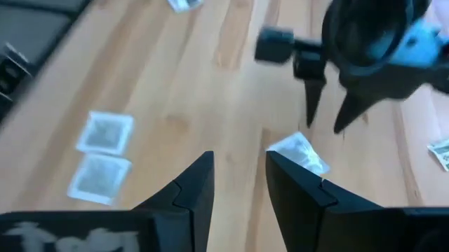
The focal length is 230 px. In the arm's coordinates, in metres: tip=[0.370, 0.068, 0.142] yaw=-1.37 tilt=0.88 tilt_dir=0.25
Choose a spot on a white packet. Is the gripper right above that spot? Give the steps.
White packet: at (293, 147)
Spot straight below the gripper: (240, 214)
Error right in the picture ~ 0.065 m
Error up in the picture ~ 0.074 m
Picture right, in the arm's axes = (cos(yaw), sin(yaw)) = (cos(-1.37), sin(-1.37)) = (0.199, -0.980)
Picture up, in the arm's axes = (-sin(yaw), cos(yaw)) = (0.980, 0.199)
Move = error right * picture right + error up * picture up = 0.065 * (0.199, -0.980) + 0.074 * (0.980, 0.199) = (0.085, -0.049) m
Goal = tip + move = (0.370, 0.068) + (0.085, -0.049) = (0.455, 0.019) m
Length of the move = sqrt(0.085**2 + (-0.049)**2) = 0.098 m
Lined up (within 0.02 m)? 0.098 >= 0.02, so no
